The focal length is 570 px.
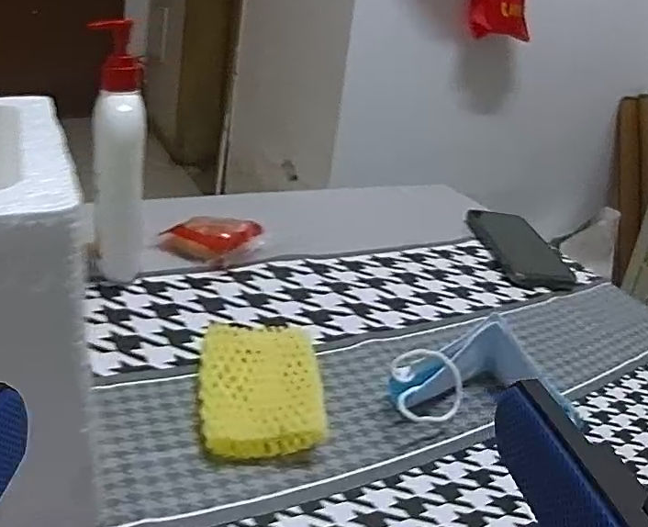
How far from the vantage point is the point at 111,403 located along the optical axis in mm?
305

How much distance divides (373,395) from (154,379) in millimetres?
136

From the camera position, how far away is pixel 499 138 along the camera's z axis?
1.802 meters

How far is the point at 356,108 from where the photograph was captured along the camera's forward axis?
59.25 inches

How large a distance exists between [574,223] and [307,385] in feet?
7.199

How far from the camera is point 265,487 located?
27.3 cm

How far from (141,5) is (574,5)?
285.8 cm

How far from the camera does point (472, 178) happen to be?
5.989 ft

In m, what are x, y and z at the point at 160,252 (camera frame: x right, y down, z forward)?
(-0.141, -0.008, 0.475)

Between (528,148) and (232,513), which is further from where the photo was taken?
(528,148)

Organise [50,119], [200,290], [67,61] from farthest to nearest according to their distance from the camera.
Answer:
[67,61]
[200,290]
[50,119]

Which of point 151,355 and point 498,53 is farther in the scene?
point 498,53

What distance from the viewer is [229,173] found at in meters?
2.285

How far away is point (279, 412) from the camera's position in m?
0.300

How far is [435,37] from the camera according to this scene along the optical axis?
4.947 feet

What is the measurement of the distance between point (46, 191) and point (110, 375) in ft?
0.647

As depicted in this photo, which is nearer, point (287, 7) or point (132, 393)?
point (132, 393)

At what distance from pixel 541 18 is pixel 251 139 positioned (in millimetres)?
1131

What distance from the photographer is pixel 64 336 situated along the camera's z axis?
0.551 ft

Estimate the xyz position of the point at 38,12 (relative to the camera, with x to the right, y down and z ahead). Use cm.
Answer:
(-185.4, -164.0, 309.9)

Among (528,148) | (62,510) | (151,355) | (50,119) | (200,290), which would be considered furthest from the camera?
(528,148)

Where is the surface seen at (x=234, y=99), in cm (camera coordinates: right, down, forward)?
(-35.1, -65.1, 216.5)

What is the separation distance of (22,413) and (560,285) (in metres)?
0.517
